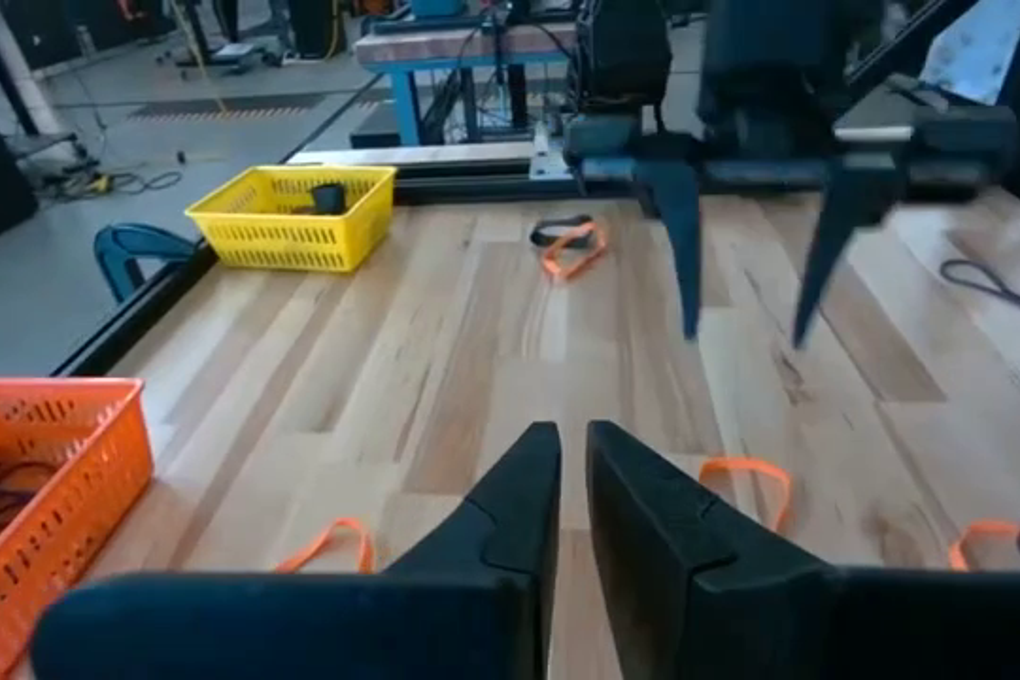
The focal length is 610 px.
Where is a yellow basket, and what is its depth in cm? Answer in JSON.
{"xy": [263, 237], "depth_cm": 50.7}
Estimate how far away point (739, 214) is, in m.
0.557
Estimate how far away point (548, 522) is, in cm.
6.9
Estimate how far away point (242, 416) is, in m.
0.377
